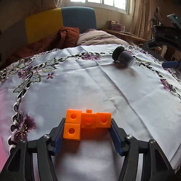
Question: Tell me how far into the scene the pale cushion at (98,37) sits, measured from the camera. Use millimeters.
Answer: 514 mm

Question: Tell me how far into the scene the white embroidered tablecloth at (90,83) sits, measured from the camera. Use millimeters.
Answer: 182 mm

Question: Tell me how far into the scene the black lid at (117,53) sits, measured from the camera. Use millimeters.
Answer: 241 mm

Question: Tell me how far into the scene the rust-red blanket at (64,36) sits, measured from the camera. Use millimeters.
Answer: 487 mm

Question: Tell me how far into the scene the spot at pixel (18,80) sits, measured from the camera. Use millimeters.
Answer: 192 mm

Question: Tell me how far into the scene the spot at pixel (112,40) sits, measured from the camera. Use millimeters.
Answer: 507 mm

